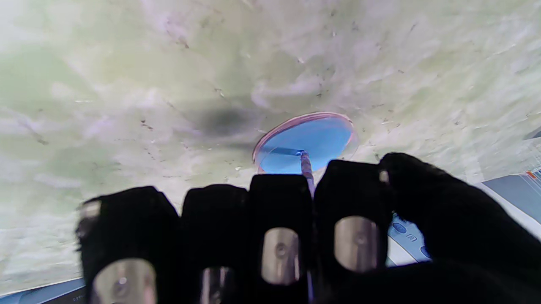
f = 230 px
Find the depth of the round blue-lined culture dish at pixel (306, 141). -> Roughly 18.5 centimeters.
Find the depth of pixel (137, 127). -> Roughly 13.1 centimeters.
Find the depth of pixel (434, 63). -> Roughly 15.3 centimeters.
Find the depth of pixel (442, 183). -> Roughly 8.9 centimeters.
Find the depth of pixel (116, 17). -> Roughly 8.4 centimeters.
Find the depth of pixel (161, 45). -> Roughly 9.7 centimeters.
